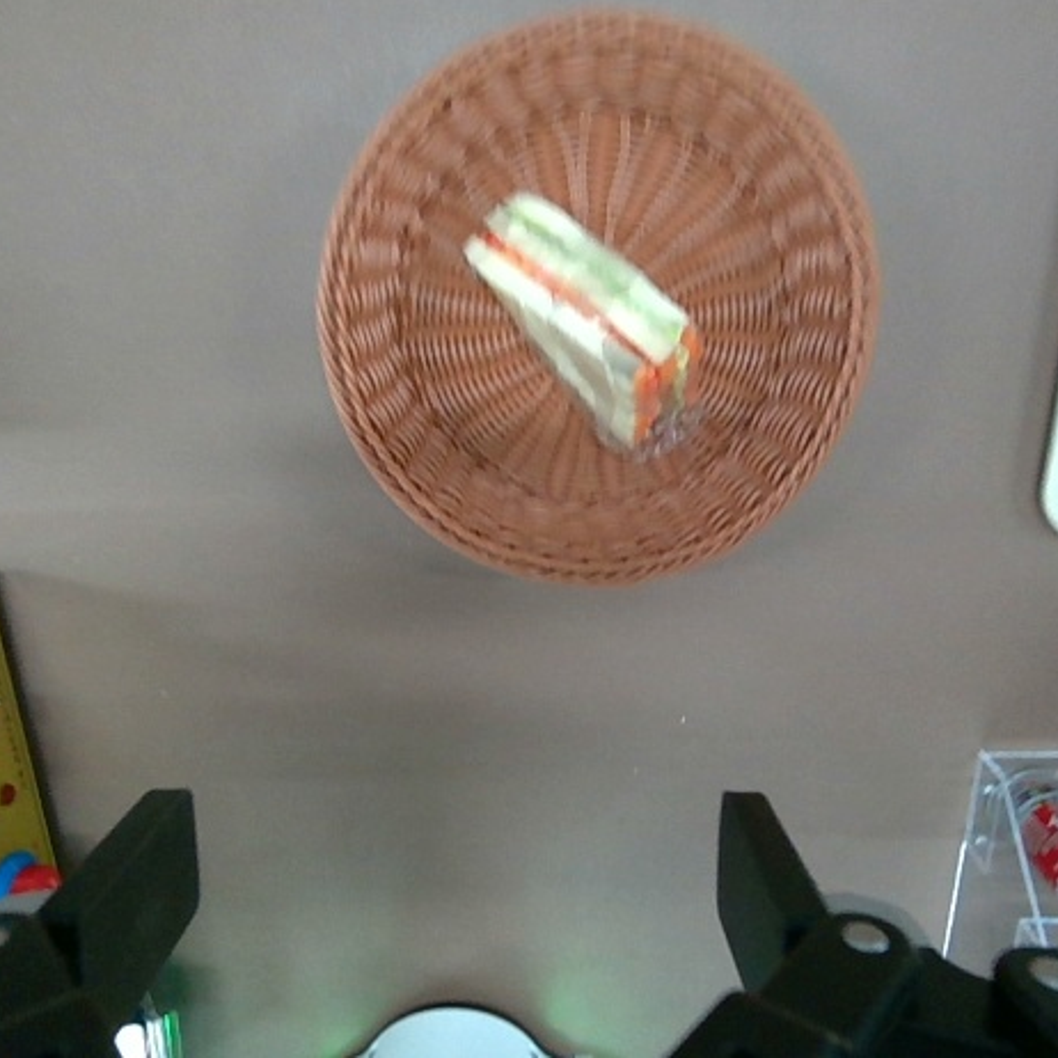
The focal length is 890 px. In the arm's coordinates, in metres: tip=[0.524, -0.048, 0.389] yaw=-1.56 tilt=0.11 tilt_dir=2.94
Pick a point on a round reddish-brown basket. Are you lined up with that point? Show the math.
Round reddish-brown basket: pixel (456, 475)
Going straight down, the gripper lands at: (521, 433)
Gap right in the picture ≈ -0.037 m
Gap up in the picture ≈ -0.023 m
Picture right, in the arm's axes = (cos(yaw), sin(yaw)) = (cos(-1.56), sin(-1.56)) = (0.011, -1.000)
Picture up, in the arm's axes = (-sin(yaw), cos(yaw)) = (1.000, 0.011)
Move = gap right × picture right + gap up × picture up = -0.037 × (0.011, -1.000) + (-0.023) × (1.000, 0.011) = (-0.023, 0.037) m
Target = tip + move = (0.524, -0.048) + (-0.023, 0.037) = (0.501, -0.011) m
Distance to move = √((-0.023)² + 0.037²) = 0.044 m
Lined up (within 0.02 m)? 0.044 ≥ 0.02, so no
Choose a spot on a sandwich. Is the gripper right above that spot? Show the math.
Sandwich: pixel (587, 349)
Going straight down, the gripper lands at: (521, 433)
Gap right in the picture ≈ 0.035 m
Gap up in the picture ≈ 0.058 m
Picture right, in the arm's axes = (cos(yaw), sin(yaw)) = (cos(-1.56), sin(-1.56)) = (0.011, -1.000)
Picture up, in the arm's axes = (-sin(yaw), cos(yaw)) = (1.000, 0.011)
Move = gap right × picture right + gap up × picture up = 0.035 × (0.011, -1.000) + 0.058 × (1.000, 0.011) = (0.058, -0.034) m
Target = tip + move = (0.524, -0.048) + (0.058, -0.034) = (0.582, -0.082) m
Distance to move = √(0.058² + (-0.034)²) = 0.067 m
Lined up (within 0.02 m)? 0.067 ≥ 0.02, so no
